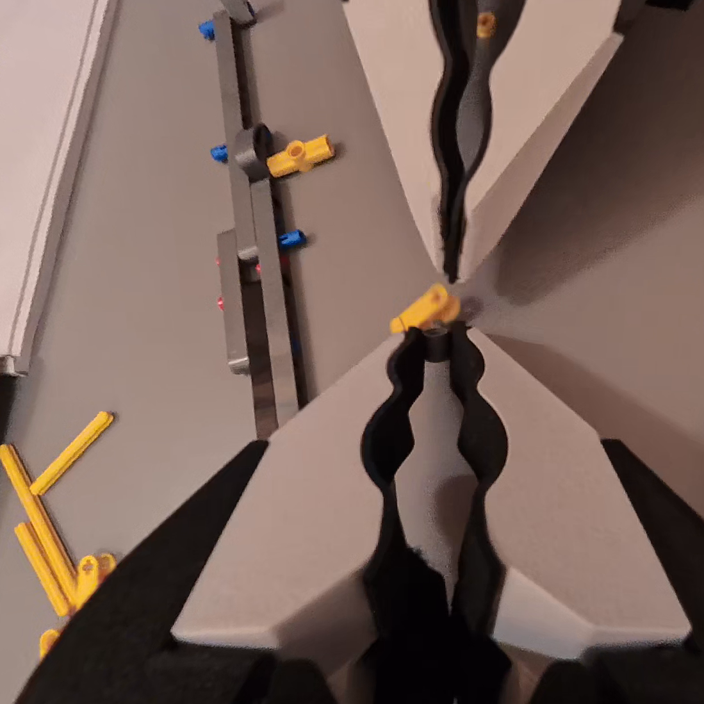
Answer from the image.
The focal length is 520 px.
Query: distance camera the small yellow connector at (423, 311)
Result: 15.4 centimetres.
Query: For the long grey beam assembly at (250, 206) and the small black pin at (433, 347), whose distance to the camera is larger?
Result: The long grey beam assembly.
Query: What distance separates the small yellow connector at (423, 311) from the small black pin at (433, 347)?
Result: 2.0 centimetres.
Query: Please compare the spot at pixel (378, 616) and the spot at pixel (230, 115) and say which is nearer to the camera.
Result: The spot at pixel (378, 616).
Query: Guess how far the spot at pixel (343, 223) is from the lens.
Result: 19.1 centimetres.
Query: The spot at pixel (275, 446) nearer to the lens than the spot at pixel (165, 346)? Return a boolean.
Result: True
